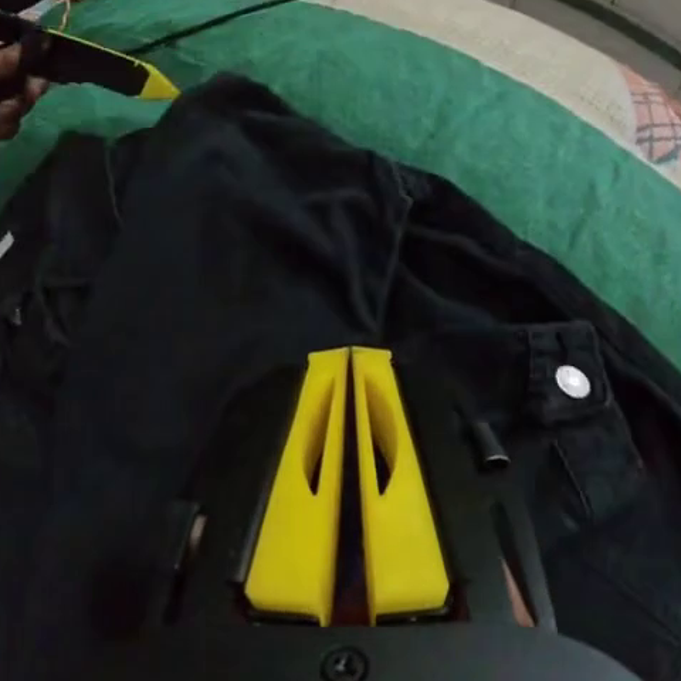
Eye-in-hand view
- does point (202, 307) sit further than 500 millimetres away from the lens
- No.
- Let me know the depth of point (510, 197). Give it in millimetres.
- Its depth is about 318 millimetres.
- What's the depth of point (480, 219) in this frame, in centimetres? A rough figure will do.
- I'd estimate 30 centimetres.
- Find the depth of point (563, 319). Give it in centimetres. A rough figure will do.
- Approximately 25 centimetres.
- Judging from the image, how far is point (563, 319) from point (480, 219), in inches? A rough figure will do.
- That's roughly 4 inches.
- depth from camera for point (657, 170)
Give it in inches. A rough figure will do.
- 14 inches or so.
